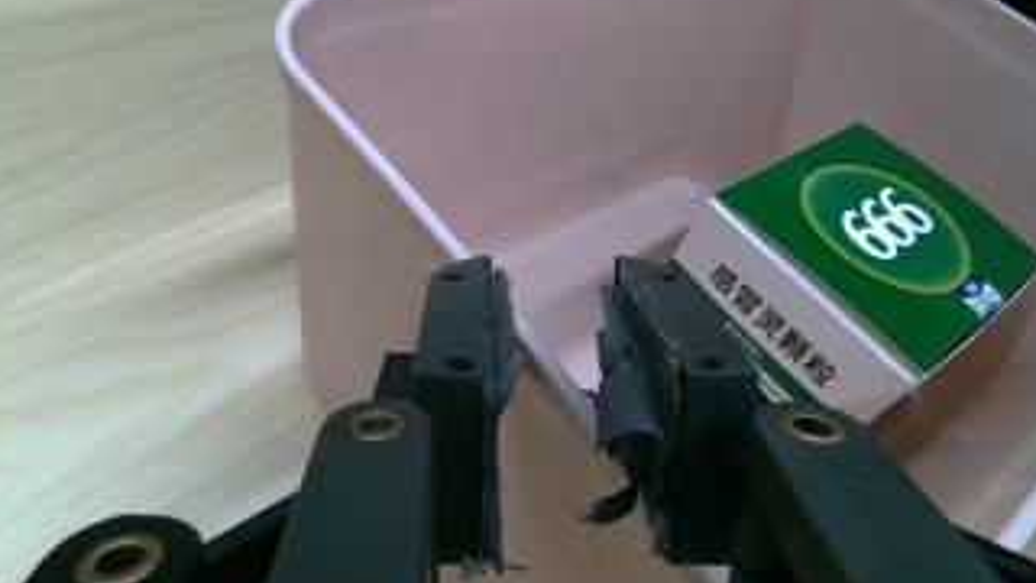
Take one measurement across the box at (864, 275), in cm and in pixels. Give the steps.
Physical size ≈ 7.7 cm
Edge pixels: (775, 164), (937, 366)
Size in pixels = sqrt((937 - 775)^2 + (366 - 164)^2) = 259 px
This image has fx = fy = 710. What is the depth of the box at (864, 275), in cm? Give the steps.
Depth = focal length * physical size / size in pixels = 710 * 7.7 / 259 = 21.1 cm
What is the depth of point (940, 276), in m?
0.206
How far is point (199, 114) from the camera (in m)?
0.302
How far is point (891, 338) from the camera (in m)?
0.188
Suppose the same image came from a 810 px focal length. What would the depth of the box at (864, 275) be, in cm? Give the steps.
Depth = focal length * physical size / size in pixels = 810 * 7.7 / 259 = 24.1 cm
